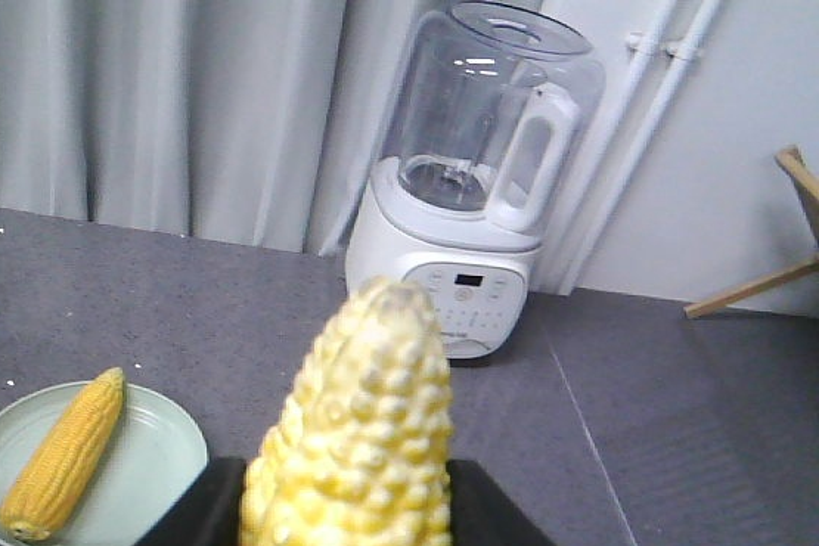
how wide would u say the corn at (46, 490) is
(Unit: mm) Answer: That'd be about 46 millimetres.
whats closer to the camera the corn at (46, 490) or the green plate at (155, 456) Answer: Closer: the corn
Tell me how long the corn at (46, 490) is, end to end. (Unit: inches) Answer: Best guess, 6.5 inches.
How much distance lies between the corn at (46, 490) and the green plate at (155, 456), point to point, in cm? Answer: It's about 10.8 centimetres.
